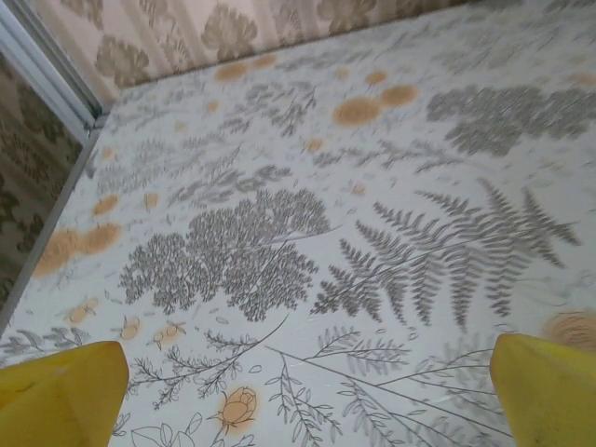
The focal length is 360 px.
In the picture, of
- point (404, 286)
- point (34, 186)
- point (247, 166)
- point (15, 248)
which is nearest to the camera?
point (404, 286)

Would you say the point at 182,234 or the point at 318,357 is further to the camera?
the point at 182,234

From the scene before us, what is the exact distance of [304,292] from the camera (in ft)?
0.73

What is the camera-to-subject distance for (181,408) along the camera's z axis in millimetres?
196

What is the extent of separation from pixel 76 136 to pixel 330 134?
363mm

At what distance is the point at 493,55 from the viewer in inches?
13.09

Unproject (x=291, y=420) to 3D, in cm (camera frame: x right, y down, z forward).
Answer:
(-0.5, 9.8, 18.0)

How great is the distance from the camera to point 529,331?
7.16 inches

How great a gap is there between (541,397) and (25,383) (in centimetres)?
9.2

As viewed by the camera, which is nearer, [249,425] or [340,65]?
[249,425]

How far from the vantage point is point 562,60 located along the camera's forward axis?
1.007 feet

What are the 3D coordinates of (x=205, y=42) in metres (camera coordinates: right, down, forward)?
(-0.117, -0.221, 0.439)

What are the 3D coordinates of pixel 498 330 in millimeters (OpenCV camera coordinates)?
(102, 55, 185)

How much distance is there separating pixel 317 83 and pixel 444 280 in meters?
0.25

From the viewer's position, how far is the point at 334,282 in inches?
8.79

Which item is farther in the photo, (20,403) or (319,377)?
(319,377)

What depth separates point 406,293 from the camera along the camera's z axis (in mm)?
208

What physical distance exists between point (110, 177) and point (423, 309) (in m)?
0.30

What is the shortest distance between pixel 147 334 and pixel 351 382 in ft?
0.43

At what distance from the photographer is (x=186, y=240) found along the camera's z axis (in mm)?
272

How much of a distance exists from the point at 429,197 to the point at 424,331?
9.6 centimetres

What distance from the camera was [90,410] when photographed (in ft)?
0.25

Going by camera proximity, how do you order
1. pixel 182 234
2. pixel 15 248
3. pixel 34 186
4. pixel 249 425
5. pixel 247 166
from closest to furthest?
pixel 249 425 → pixel 182 234 → pixel 247 166 → pixel 15 248 → pixel 34 186
